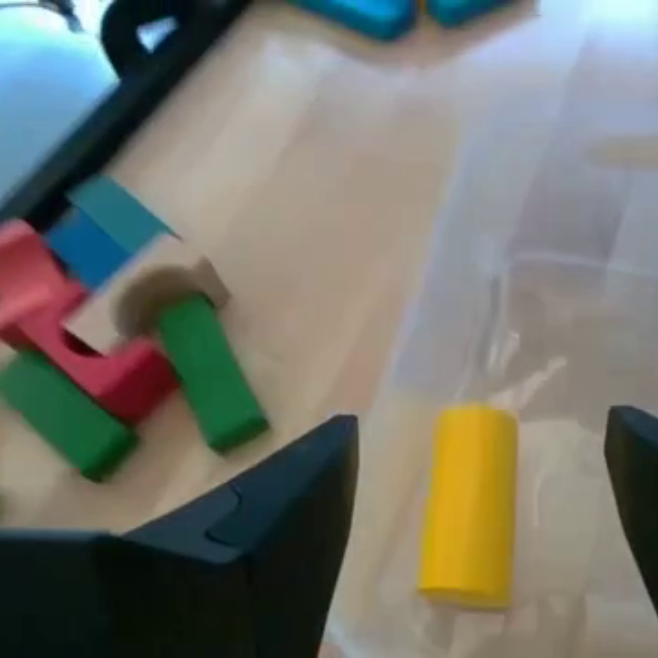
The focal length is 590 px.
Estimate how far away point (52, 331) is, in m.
0.249
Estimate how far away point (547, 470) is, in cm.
22.5
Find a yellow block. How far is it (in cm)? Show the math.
Pixel: (468, 503)
Opposite edges: (463, 605), (476, 404)
Span in pixels = √((476 − 463)² + (605 − 404)²) = 201 px
Real span ≈ 6.4 cm
Distance from the camera = focal length × real span ÷ span in pixels = 590 × 6.4 ÷ 201 = 18.8 cm
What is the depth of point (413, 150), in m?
0.328
